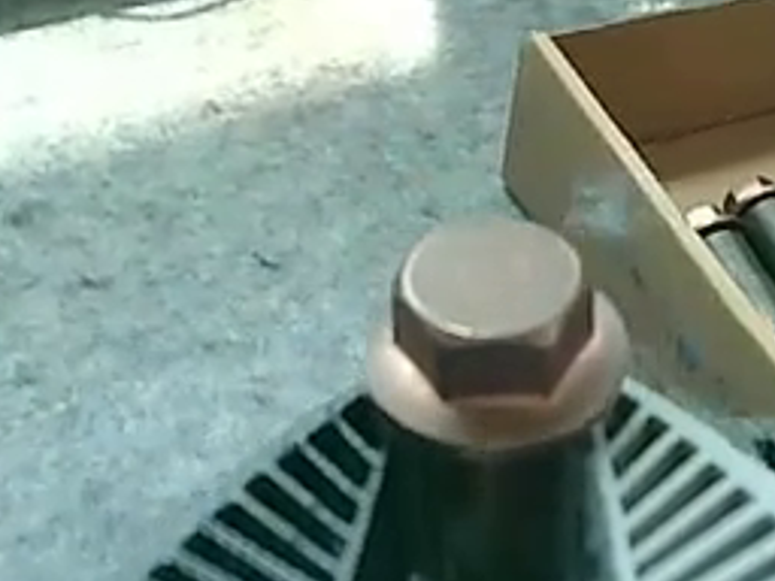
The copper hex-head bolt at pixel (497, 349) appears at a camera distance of 4.2 in.
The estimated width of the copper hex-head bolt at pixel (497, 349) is 0.8 in.
